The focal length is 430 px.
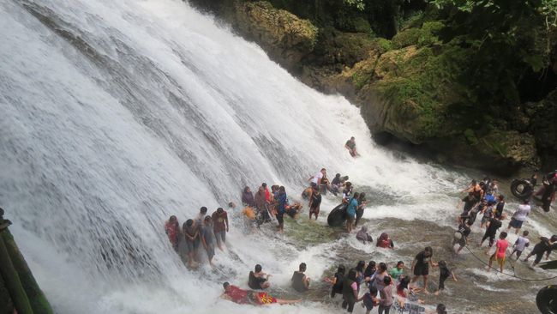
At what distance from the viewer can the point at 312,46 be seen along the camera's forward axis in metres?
19.2

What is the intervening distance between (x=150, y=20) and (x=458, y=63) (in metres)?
10.8

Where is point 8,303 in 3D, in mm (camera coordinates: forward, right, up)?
(2273, -1433, -774)

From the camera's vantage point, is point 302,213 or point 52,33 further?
point 302,213

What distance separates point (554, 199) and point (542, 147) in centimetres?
240

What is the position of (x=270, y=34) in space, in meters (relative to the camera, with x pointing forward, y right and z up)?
(18.38, -0.35, 5.23)

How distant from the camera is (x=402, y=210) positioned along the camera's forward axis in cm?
1223

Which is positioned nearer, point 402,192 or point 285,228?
point 285,228

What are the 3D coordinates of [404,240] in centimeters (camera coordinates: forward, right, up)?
(1044, 305, -203)

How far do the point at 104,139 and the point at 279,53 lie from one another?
39.5ft

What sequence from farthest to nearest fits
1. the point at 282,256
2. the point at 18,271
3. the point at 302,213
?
1. the point at 302,213
2. the point at 282,256
3. the point at 18,271

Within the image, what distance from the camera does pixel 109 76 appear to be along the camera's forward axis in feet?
31.3

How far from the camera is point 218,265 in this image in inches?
327

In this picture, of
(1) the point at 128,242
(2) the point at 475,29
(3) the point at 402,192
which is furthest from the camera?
(3) the point at 402,192

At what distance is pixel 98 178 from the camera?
7.36m

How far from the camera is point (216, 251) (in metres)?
8.65

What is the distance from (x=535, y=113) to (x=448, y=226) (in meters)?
7.26

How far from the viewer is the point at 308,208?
1169 centimetres

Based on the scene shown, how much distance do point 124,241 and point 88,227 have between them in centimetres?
63

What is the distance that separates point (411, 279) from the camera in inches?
349

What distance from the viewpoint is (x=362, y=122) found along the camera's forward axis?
1788 centimetres

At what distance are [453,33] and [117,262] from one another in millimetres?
5977

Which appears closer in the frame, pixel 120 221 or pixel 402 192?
pixel 120 221
